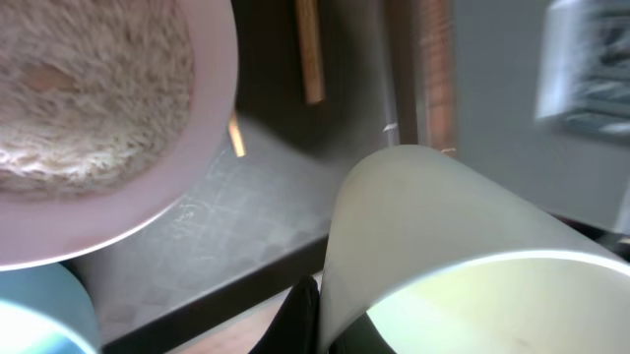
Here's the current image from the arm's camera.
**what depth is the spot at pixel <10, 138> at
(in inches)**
4.1 inches

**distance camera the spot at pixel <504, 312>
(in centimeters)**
9.5 centimeters

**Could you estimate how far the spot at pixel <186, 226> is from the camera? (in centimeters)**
15.5 centimeters

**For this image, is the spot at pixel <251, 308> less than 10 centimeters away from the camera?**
No

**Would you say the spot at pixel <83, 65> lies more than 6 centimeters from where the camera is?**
Yes

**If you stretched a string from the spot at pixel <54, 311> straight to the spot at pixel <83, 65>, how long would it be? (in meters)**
0.082 meters

